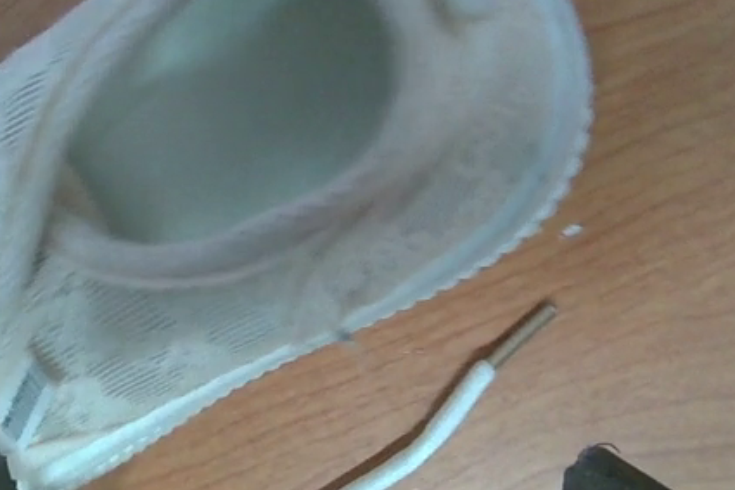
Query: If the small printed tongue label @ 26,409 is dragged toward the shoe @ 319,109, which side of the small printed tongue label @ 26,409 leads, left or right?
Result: Right.
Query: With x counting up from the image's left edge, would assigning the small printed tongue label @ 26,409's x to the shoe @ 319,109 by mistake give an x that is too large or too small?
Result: Too small.
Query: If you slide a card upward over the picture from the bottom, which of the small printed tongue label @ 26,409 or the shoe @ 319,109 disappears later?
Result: The shoe.
